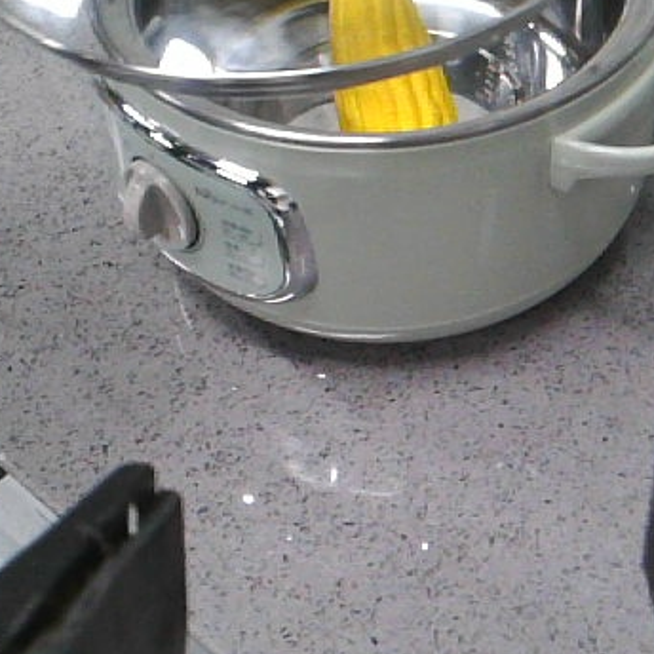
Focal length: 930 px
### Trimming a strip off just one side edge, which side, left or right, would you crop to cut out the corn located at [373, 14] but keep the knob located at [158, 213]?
right

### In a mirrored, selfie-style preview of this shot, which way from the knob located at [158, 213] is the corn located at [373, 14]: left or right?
left

